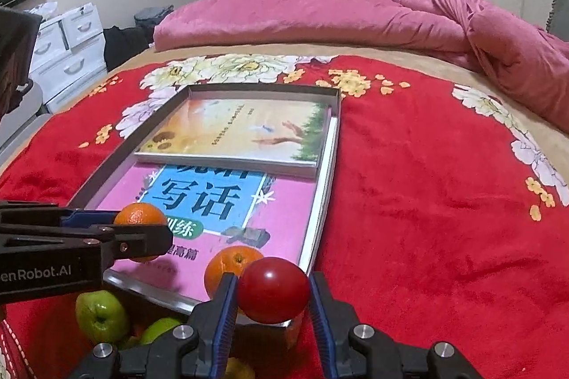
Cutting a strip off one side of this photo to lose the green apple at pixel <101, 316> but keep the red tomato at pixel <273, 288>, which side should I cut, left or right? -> left
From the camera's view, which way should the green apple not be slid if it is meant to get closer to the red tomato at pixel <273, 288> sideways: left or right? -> left
